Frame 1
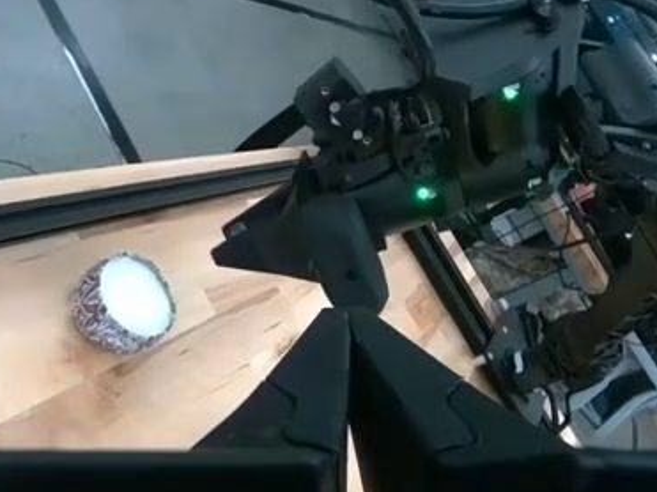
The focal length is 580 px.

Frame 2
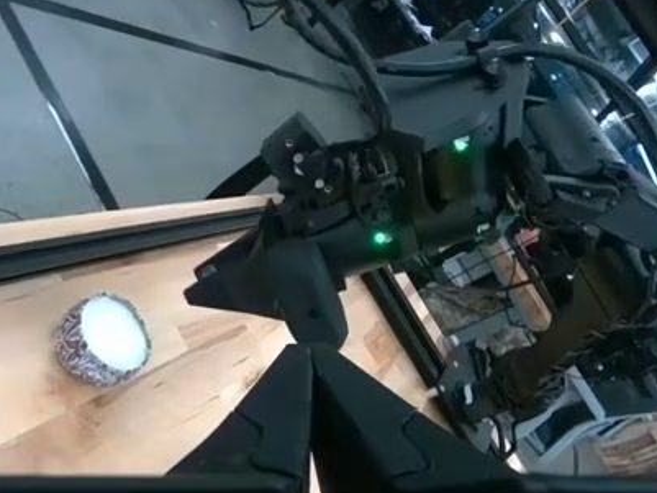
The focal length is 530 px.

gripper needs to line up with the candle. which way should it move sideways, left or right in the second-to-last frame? Left
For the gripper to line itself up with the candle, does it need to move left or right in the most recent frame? Left
